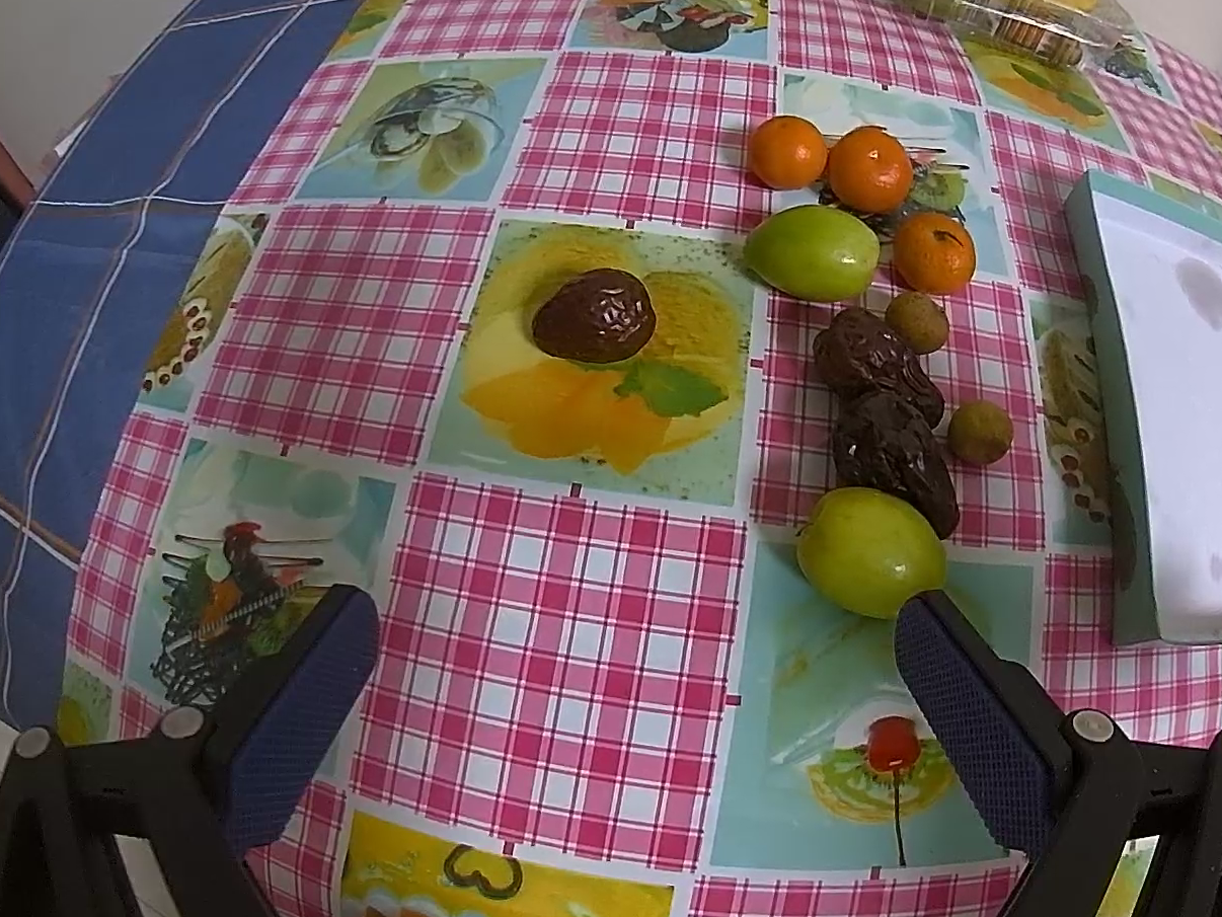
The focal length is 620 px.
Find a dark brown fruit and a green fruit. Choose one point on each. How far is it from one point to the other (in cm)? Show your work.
Dark brown fruit: pixel (601, 318), depth ≈ 21.3 cm
Green fruit: pixel (865, 551), depth ≈ 17.2 cm
Gap across the image ≈ 10.8 cm
Depth gap = 21.3 - 17.2 = 4.1 cm
Straight-line distance = √(gap across the image² + depth gap²) = √(10.8² + 4.1²) = 11.6 cm
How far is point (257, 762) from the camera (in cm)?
6.2
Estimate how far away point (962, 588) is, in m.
0.20
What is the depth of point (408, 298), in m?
0.25
